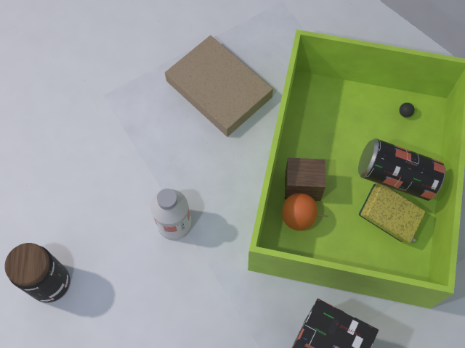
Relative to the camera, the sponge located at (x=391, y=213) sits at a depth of 101.7 cm.
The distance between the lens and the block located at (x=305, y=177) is 103.3 cm.
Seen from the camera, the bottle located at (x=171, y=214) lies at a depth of 97.2 cm.
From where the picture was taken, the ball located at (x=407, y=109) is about 112.4 cm away.
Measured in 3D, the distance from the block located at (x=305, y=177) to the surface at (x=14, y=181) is 50.8 cm.
